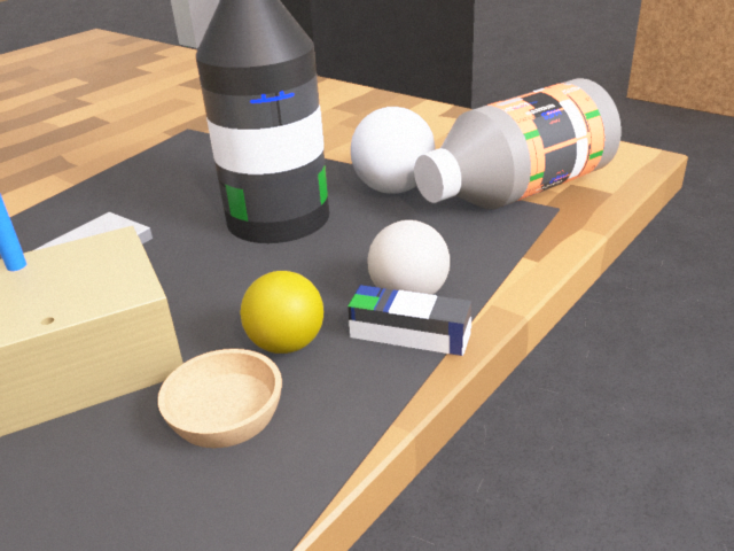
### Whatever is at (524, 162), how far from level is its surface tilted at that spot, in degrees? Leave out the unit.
76

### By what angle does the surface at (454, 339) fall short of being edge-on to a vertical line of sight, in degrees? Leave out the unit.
0

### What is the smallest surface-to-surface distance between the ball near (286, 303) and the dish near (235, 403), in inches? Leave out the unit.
0.2

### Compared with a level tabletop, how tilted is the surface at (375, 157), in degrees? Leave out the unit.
77

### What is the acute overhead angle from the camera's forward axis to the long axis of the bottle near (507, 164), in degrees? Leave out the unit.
60

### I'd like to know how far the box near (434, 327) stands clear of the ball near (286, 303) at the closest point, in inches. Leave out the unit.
0.5

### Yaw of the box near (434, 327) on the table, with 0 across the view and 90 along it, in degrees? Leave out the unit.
18

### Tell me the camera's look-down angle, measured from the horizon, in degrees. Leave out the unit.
33

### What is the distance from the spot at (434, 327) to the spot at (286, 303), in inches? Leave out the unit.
2.8

